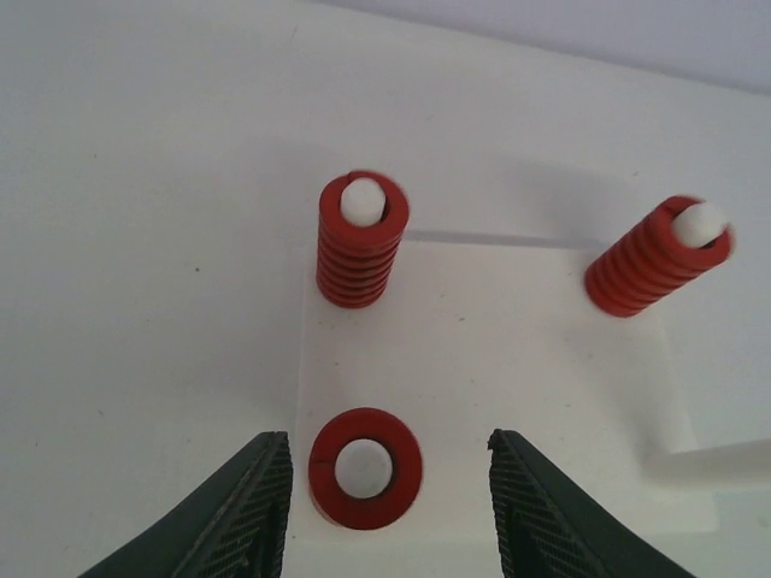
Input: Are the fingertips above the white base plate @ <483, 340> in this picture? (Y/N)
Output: N.
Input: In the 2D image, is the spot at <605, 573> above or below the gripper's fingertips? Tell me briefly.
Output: In the 2D image, the spot at <605, 573> is below the gripper's fingertips.
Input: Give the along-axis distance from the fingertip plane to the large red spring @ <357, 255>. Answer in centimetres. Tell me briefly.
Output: About 7.7 centimetres.
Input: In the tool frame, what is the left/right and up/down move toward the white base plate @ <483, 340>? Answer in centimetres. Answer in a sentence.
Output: Shift 4.1 centimetres right and 3.1 centimetres down.
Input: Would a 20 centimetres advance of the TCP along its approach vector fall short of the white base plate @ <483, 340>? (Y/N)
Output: N
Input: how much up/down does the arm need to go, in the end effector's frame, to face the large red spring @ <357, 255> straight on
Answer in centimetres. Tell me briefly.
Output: Looks like 1.5 centimetres up.
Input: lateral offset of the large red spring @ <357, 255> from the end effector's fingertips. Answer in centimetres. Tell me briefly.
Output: Maybe 1.0 centimetres left.
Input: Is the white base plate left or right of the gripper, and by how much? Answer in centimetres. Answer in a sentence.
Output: It comes to 4.1 centimetres right.
